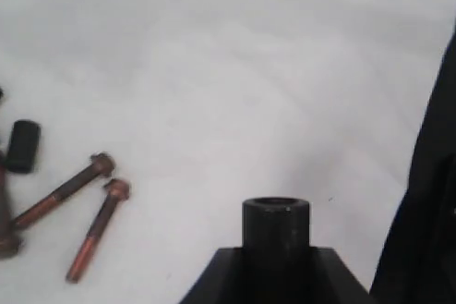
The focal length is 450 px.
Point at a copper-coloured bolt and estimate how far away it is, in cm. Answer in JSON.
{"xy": [118, 188], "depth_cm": 32.0}
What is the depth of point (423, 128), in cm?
51.1
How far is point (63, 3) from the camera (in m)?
0.374
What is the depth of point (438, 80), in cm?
56.0
